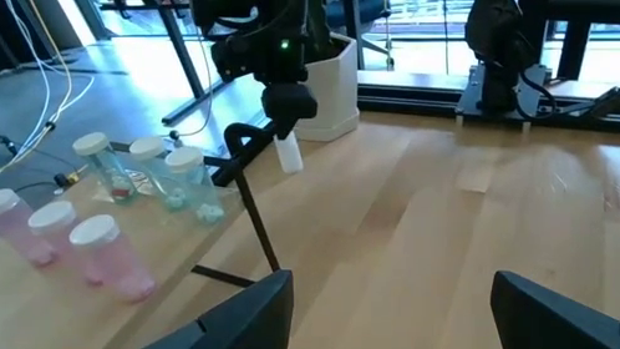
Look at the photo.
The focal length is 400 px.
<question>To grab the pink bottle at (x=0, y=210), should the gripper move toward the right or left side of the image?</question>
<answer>left</answer>
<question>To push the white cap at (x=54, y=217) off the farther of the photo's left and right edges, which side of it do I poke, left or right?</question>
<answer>left</answer>
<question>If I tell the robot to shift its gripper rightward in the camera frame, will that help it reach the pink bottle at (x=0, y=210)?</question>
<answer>no</answer>
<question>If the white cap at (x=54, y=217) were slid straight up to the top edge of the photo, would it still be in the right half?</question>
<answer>no</answer>
